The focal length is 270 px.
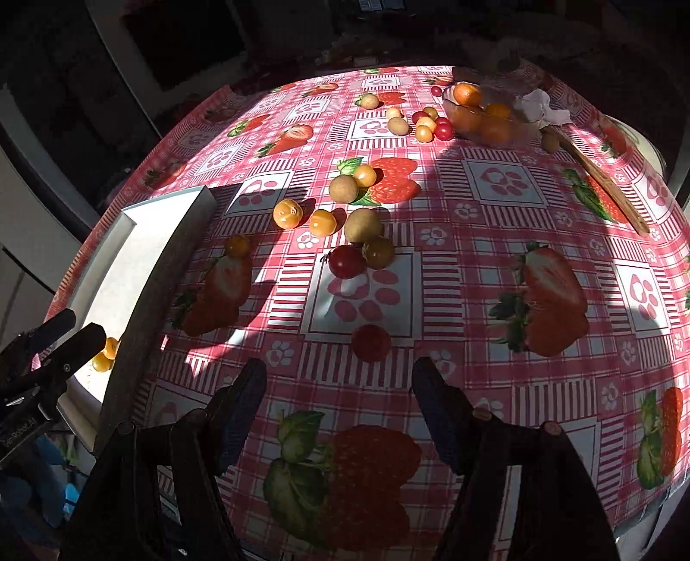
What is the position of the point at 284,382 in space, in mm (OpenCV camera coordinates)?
(-32, 53, 153)

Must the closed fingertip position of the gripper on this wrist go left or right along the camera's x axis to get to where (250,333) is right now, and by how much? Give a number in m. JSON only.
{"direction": "left", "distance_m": 0.062}

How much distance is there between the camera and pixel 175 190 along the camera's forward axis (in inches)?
13.49

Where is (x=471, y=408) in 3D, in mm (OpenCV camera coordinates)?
(46, 39, 77)

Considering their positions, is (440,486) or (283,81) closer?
(440,486)

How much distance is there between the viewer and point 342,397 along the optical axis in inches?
5.55

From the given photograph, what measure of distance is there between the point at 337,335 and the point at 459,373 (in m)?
0.076

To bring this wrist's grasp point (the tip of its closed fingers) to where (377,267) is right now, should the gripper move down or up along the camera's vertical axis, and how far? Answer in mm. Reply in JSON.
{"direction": "up", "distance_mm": 54}

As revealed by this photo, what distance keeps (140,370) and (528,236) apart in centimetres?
33.5

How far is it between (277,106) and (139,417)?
0.557 meters

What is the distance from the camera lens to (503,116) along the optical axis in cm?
21.9

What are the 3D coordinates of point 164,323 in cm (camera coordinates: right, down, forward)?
(-15.5, 2.6, 20.1)

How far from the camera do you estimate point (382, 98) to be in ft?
1.126

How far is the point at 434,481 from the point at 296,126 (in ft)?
1.412

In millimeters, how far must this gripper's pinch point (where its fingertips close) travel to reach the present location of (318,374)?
27

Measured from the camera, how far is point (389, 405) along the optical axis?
5.24 inches

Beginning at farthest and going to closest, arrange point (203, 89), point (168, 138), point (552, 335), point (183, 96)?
point (203, 89) → point (183, 96) → point (168, 138) → point (552, 335)

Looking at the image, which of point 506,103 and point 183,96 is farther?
point 183,96

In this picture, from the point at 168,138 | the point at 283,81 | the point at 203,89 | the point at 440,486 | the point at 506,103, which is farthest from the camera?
the point at 283,81

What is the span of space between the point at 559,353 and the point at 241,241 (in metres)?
0.246

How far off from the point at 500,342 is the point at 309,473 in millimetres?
131

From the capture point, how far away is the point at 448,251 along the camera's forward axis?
0.172 metres

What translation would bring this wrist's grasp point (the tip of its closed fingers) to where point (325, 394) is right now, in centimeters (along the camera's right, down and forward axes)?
(-0.8, 2.0, 1.5)

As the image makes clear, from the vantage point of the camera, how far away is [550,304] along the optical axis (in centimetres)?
13.3

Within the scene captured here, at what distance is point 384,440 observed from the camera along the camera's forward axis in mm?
124

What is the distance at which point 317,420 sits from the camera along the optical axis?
13.7cm

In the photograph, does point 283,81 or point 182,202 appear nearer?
point 182,202
